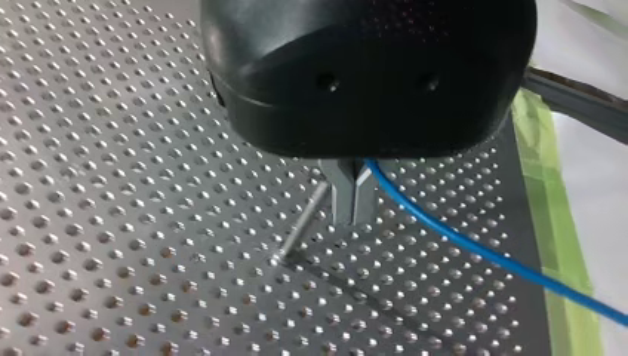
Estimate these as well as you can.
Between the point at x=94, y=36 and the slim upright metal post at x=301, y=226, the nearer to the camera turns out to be the slim upright metal post at x=301, y=226.
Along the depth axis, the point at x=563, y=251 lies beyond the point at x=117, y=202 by 10.6 cm.
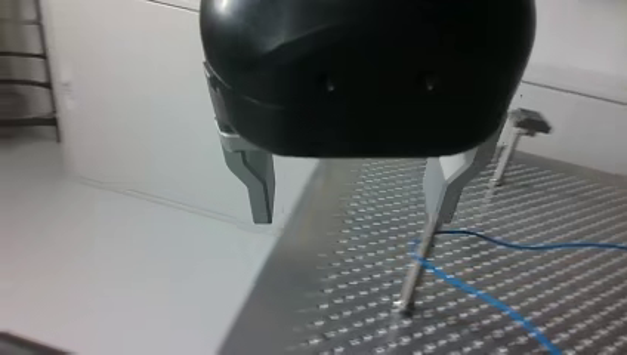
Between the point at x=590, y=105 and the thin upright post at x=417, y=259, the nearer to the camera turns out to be the thin upright post at x=417, y=259.
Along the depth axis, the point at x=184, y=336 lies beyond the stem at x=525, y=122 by 59.9 cm.
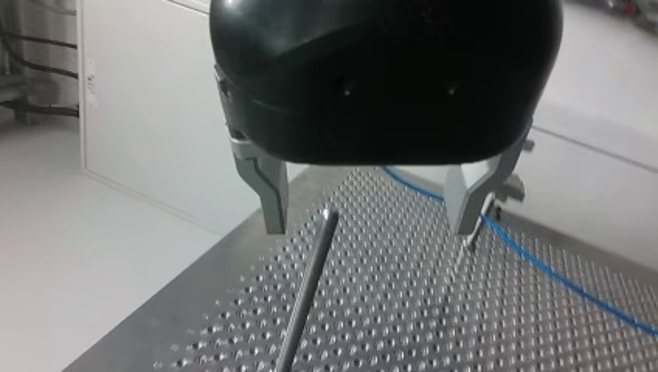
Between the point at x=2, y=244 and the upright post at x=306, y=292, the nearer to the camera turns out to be the upright post at x=306, y=292.
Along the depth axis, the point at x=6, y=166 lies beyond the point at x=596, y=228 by 47.5 cm.
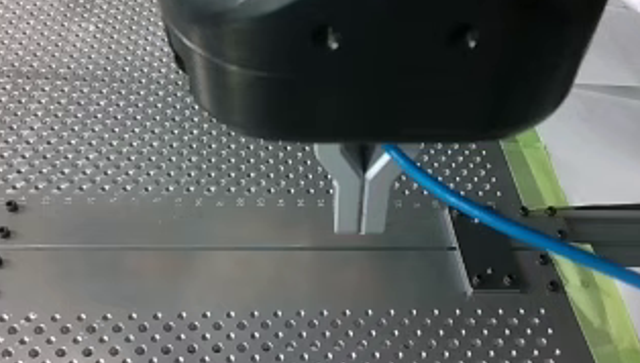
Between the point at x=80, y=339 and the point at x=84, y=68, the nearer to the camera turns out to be the point at x=80, y=339.
